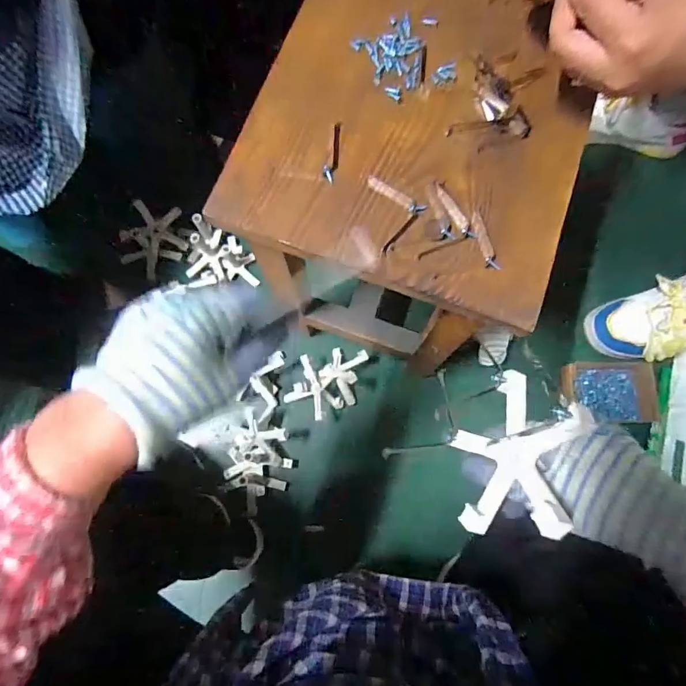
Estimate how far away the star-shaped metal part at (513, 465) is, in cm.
29.6
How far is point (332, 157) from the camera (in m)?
0.384
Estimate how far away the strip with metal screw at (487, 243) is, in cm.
37.2
